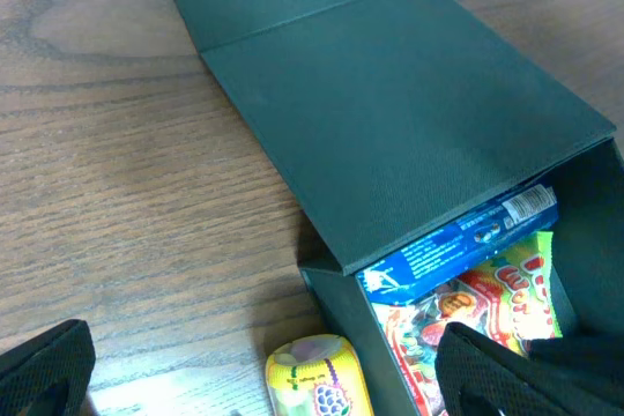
In 3D, how far are the fingertips from the blue packet (mm)? Leave out the unit. 186
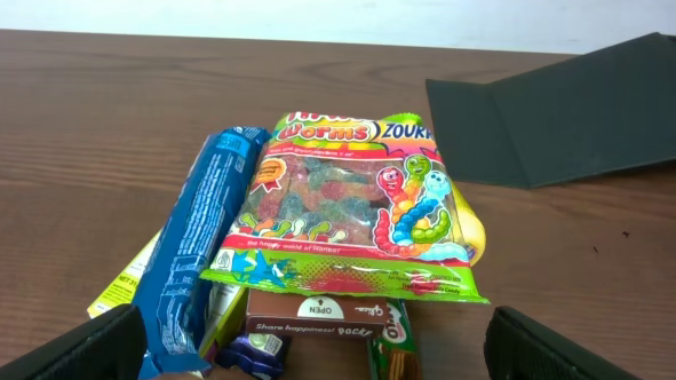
In 3D, how far are the fingertips from the blue packet located at [171, 297] (mm)? Leave out the unit. 112
